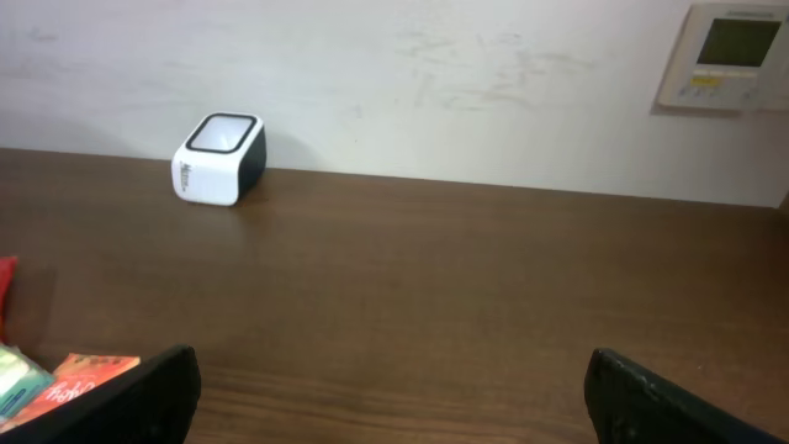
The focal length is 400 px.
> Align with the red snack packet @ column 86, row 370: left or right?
left
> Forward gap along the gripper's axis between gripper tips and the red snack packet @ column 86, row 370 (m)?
approx. 0.120 m
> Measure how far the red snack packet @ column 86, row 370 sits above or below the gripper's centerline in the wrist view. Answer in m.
down by 0.124 m
